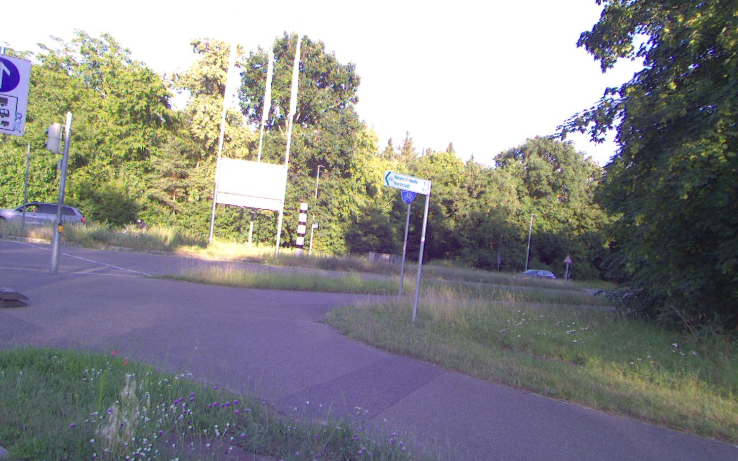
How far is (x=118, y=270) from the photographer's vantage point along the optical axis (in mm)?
13320

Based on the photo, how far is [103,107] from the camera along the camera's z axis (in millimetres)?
50941

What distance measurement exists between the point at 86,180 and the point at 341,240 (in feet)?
77.3

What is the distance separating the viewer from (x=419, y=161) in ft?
250

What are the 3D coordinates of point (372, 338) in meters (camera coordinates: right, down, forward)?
(0.04, 1.57, 7.30)

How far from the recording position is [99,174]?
41.9 meters

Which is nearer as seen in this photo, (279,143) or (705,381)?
(705,381)

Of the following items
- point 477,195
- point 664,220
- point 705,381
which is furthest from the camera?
point 477,195

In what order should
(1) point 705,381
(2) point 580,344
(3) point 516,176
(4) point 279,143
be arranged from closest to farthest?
(1) point 705,381
(2) point 580,344
(4) point 279,143
(3) point 516,176

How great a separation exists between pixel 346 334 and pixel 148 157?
47763 millimetres

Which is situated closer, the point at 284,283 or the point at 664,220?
the point at 664,220

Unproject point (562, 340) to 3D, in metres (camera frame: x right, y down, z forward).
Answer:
(3.36, 1.85, 8.62)

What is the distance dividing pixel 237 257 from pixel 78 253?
7.13 metres

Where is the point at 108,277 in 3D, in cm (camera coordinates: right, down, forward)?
(-631, 110, 1141)

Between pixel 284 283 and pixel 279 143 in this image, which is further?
pixel 279 143

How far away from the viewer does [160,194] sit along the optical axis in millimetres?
42418

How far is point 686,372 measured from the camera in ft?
22.2

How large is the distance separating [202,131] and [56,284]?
36.6 m

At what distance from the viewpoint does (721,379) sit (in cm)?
688

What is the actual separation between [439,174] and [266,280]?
2517 inches

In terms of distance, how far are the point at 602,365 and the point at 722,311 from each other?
182 inches

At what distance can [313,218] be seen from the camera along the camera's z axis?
47334mm

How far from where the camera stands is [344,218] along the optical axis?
53226 millimetres
